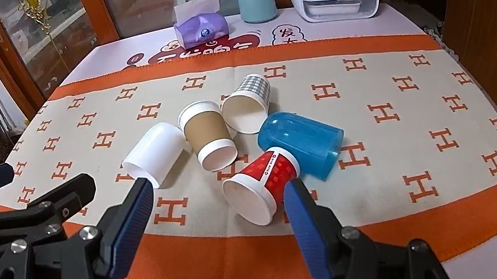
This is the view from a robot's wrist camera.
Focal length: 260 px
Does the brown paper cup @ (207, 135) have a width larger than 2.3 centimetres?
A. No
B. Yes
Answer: B
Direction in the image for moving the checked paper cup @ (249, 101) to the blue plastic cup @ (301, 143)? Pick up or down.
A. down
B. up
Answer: A
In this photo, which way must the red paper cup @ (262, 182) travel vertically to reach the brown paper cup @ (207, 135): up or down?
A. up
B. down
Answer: A
